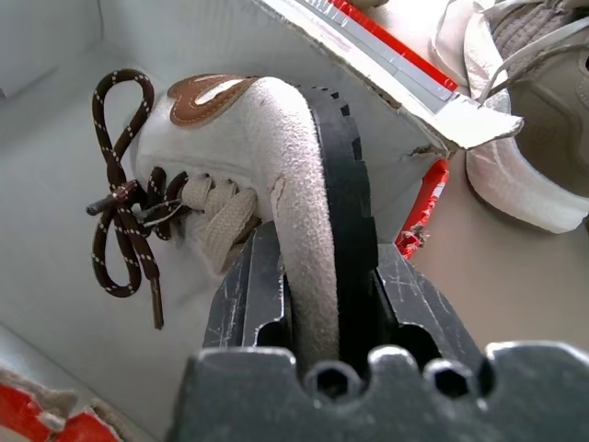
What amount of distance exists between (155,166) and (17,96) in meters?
0.125

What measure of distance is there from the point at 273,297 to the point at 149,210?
91 mm

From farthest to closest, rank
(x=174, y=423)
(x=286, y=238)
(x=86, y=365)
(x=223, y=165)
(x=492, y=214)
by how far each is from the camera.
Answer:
(x=492, y=214)
(x=86, y=365)
(x=223, y=165)
(x=286, y=238)
(x=174, y=423)

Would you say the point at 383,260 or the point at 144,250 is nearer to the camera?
the point at 383,260

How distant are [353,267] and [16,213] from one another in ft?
0.569

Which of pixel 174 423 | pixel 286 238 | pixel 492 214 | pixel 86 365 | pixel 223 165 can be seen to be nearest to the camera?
pixel 174 423

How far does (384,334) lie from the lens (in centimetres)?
6.5

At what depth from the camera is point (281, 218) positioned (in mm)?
70

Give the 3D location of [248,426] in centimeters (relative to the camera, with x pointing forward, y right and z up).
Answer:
(4.4, -0.5, -2.5)

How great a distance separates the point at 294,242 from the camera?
0.223 feet

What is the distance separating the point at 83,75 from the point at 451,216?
0.230 meters

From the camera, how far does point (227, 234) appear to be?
0.102 m

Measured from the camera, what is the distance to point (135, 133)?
0.433ft

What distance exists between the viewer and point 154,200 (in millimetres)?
135

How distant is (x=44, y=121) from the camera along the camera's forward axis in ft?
0.632

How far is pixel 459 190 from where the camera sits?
221 millimetres

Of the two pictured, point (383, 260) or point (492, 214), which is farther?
point (492, 214)

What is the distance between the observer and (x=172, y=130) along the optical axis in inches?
4.85

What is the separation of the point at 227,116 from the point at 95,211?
0.070m

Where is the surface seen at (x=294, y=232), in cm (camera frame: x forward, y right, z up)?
(6.8, 0.1, -0.2)

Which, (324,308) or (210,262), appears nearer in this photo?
(324,308)

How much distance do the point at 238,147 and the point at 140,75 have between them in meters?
0.066

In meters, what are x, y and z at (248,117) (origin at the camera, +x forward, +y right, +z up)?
(0.086, -0.010, 0.025)
